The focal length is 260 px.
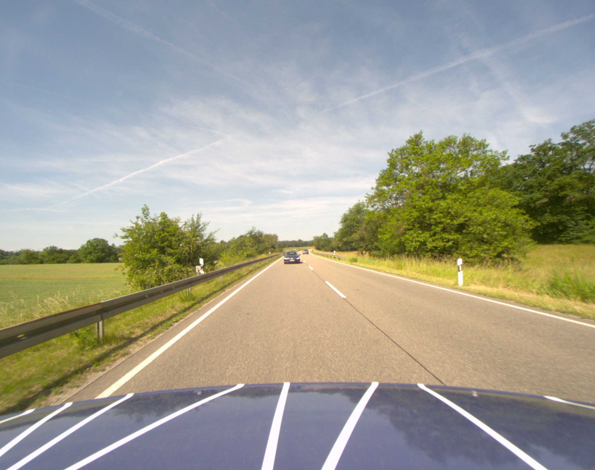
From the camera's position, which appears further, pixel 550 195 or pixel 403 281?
pixel 550 195

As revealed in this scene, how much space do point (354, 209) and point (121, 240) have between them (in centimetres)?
3249

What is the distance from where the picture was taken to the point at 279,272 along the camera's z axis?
19.0 metres

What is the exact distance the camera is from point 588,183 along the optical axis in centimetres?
5783

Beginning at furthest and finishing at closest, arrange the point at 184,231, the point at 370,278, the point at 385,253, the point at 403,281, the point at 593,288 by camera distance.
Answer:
the point at 385,253
the point at 184,231
the point at 370,278
the point at 403,281
the point at 593,288

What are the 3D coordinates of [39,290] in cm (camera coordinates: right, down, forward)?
(-2792, 598, 2663)

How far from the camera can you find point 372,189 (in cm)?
3163

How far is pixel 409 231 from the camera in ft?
85.6

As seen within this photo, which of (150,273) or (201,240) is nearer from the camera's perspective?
(150,273)

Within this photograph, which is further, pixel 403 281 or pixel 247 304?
pixel 403 281

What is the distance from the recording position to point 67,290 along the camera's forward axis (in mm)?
26226

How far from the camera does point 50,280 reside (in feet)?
117

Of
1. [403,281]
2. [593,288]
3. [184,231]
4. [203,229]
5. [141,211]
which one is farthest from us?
[203,229]

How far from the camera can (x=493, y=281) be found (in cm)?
1060

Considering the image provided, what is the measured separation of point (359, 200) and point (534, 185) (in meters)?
40.0

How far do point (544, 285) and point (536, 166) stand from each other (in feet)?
206

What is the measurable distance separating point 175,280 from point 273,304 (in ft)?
36.8

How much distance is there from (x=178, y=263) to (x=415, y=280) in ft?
49.6

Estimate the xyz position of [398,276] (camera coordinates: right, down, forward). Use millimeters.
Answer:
(5534, 2350, 14545)

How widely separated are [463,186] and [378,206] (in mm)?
8475

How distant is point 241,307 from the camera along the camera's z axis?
758cm

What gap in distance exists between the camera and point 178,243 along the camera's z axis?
56.5 ft

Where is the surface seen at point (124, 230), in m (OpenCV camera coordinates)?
(-12.03, -0.25, 17.58)
